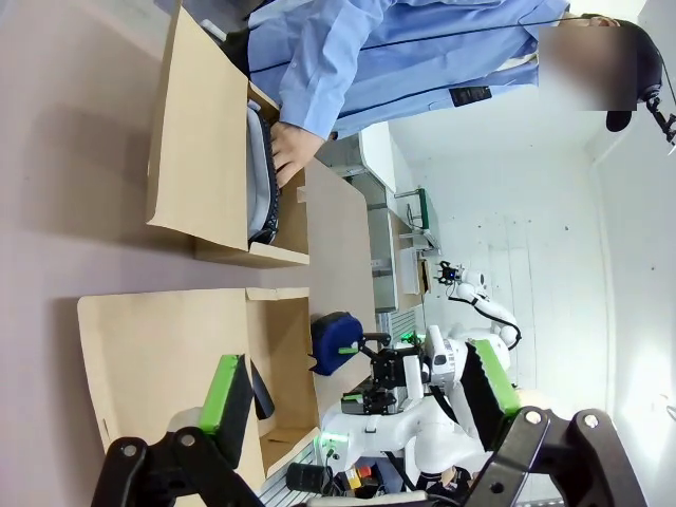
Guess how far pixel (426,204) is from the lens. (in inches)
Approx. 86 in

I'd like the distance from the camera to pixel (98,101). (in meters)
Approx. 0.33 m

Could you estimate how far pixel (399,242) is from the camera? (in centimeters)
Approx. 223 cm

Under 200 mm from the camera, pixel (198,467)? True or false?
True

